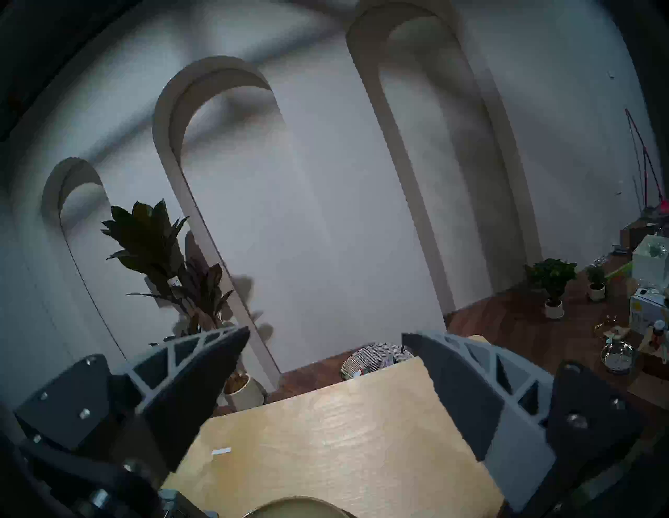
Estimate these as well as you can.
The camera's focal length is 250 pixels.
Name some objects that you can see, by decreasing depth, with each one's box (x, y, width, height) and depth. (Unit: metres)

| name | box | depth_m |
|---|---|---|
| striped woven basket | [340, 343, 74, 37] | 1.305 |
| small green potted plant | [531, 258, 46, 61] | 1.304 |
| large green potted plant | [102, 200, 162, 210] | 1.299 |

